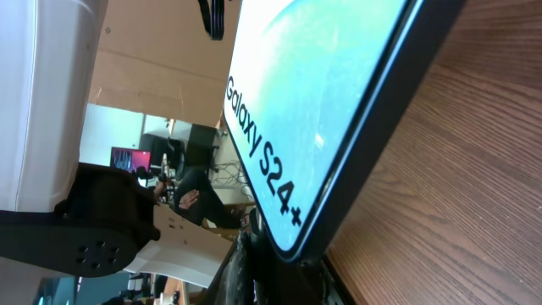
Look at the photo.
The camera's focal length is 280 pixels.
**Please report the distance between the lens and the spot at pixel (21, 61). Answer in centimeters. Leave out the unit.**
16.1

**Is the spot at pixel (462, 163) nearer the camera than the spot at pixel (203, 113), or is it the reverse?**
spot at pixel (462, 163)

**please estimate depth for the spot at pixel (474, 271)
Answer in centimeters. Leave out the unit.**
29.5

**depth of the spot at pixel (33, 258)
Answer in centimeters. Leave out the unit.**
22.0

**Are the camera and the spot at pixel (189, 156) separated by more than 800 cm?**
No.

**Estimate how far the spot at pixel (474, 271) lies from the spot at pixel (203, 113) in the physical scene. Answer in centimeters. Leave out the unit.**
73.3

